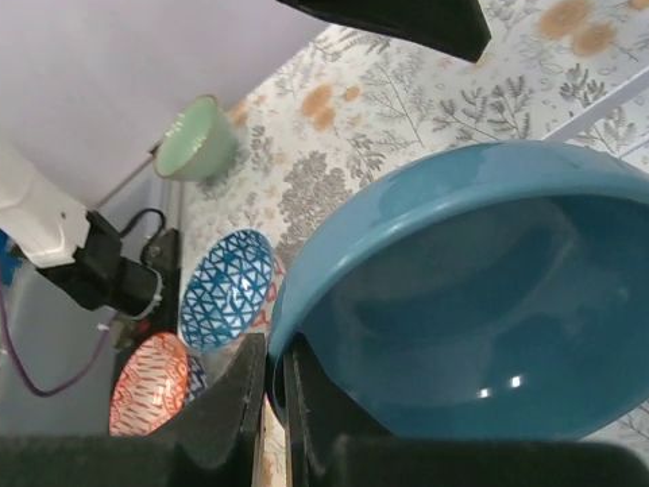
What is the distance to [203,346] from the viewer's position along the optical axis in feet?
1.488

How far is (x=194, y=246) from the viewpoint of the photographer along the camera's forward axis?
641mm

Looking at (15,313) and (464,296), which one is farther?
(15,313)

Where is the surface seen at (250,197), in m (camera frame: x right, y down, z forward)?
(-0.086, -0.052, 0.612)

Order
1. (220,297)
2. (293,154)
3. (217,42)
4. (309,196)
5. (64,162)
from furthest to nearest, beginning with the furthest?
(64,162), (217,42), (293,154), (309,196), (220,297)

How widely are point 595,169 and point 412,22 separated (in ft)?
0.450

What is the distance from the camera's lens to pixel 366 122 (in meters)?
0.538

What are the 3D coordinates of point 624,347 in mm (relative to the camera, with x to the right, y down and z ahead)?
(90, 31, 164)

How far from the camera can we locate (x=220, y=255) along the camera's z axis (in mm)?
504

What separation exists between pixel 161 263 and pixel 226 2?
34.4 cm

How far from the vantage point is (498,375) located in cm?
18.5

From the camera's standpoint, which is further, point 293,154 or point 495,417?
point 293,154

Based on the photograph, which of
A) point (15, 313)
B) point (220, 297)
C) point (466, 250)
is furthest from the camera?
point (15, 313)

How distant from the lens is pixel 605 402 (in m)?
0.166

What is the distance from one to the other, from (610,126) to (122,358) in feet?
1.826

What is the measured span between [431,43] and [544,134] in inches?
8.05

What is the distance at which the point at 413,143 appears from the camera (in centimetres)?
47.9

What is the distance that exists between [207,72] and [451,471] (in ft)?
2.580

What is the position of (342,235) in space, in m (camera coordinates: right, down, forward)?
(0.004, -0.002, 0.119)

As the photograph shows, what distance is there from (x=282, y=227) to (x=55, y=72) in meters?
0.441

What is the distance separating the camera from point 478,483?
32mm

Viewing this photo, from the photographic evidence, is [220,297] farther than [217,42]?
No

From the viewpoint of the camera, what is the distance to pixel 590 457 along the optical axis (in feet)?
0.110
